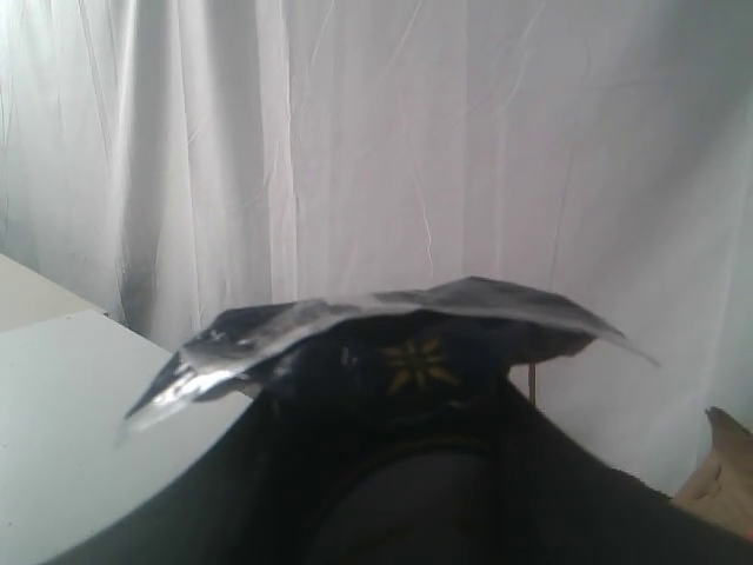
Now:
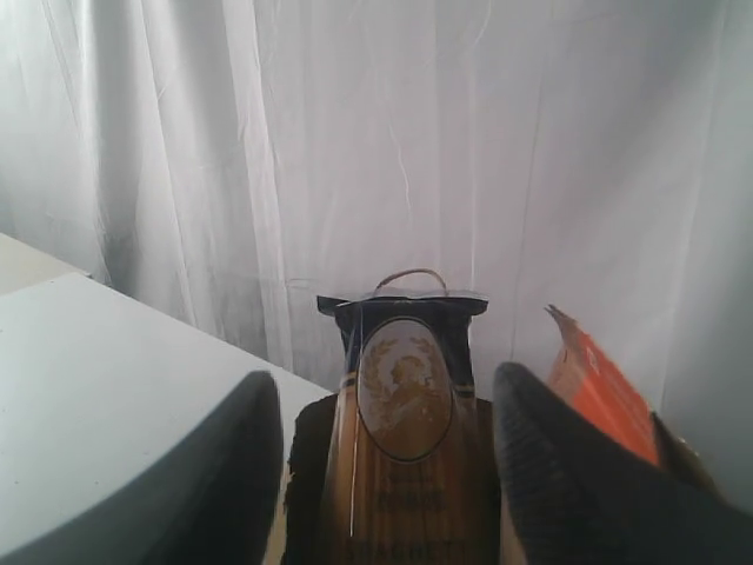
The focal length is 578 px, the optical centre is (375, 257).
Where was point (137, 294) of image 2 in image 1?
[150, 335]
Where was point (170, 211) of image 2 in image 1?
[190, 253]
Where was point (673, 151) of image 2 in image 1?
[706, 218]
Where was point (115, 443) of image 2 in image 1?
[112, 488]
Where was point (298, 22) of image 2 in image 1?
[330, 76]
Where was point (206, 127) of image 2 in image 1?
[233, 173]
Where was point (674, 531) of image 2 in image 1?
on the gripper
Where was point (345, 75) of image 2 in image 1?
[372, 129]
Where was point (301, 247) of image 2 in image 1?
[318, 296]
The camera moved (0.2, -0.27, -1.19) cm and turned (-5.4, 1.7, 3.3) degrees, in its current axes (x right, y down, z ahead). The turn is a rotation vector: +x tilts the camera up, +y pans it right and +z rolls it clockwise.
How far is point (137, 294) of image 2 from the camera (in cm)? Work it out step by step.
In image 1: (150, 335)
Lens distortion: small
With the camera's turn undone = (150, 335) rotated by (5.4, -1.7, -3.3) degrees = (136, 294)
Disparity in x = 136 - 137 = -1 px, too small to triangulate
Depth ≈ 125.2 cm
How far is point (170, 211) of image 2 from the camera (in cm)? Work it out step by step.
In image 1: (190, 253)
Lens distortion: small
With the camera's turn undone = (190, 253) rotated by (5.4, -1.7, -3.3) degrees = (169, 209)
Disparity in y = 209 - 211 = -2 px, too small to triangulate
Depth ≈ 106.2 cm
